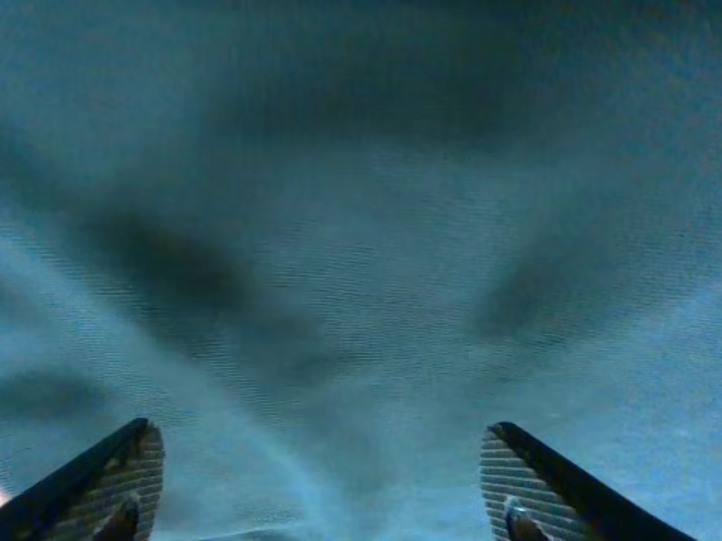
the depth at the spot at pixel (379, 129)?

8.5 centimetres

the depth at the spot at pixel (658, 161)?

8.6 centimetres

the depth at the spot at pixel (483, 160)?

8.7 centimetres

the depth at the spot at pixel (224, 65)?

8.0 centimetres

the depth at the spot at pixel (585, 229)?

9.5 centimetres

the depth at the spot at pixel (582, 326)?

10.9 centimetres

